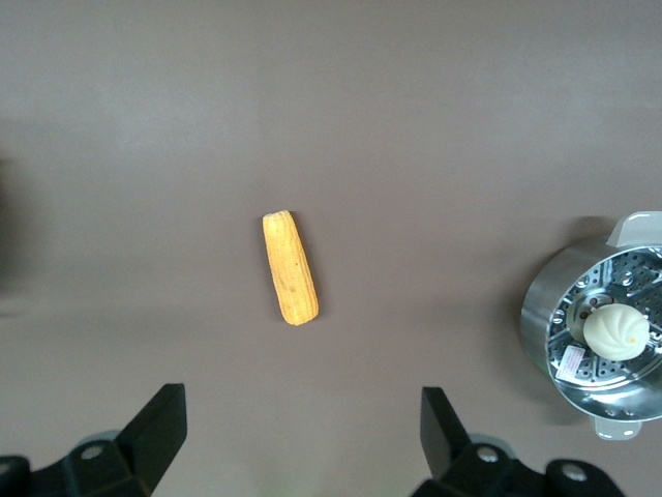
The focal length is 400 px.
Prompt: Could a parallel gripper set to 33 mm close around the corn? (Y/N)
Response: N

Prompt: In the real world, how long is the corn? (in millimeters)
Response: I'd put the corn at 149 mm.

